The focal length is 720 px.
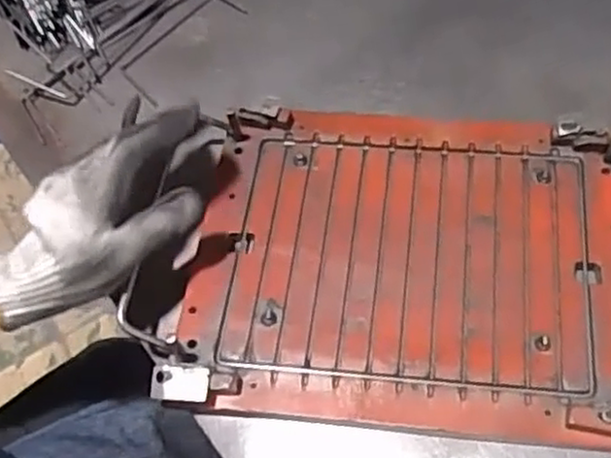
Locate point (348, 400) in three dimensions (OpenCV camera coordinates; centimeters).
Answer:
(2.7, 10.9, 45.3)

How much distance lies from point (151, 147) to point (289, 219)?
114mm

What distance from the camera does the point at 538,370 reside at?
0.45 metres

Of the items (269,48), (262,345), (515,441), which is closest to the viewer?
(515,441)

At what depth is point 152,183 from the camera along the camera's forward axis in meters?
0.46

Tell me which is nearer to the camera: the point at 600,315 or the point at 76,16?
the point at 600,315

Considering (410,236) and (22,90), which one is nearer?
(410,236)

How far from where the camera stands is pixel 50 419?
1.844 feet

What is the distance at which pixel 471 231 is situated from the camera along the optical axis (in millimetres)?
505

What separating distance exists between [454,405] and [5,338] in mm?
1078

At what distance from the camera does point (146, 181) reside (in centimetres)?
45.7

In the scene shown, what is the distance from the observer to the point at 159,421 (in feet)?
1.96

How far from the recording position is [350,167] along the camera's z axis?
0.55 m

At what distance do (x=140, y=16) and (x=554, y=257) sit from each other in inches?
16.79

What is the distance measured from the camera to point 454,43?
0.62m

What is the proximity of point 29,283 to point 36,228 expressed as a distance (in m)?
0.04

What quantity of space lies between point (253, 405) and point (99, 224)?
0.15m

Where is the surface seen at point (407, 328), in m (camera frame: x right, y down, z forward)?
(0.068, 0.066, 0.472)

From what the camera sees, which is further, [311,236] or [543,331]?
[311,236]

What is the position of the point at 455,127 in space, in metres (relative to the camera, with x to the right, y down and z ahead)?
(0.116, -0.079, 0.550)

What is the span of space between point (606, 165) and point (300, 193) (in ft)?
0.75

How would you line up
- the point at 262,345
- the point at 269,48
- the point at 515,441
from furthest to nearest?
the point at 269,48 > the point at 262,345 > the point at 515,441

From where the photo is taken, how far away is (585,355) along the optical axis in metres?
0.45
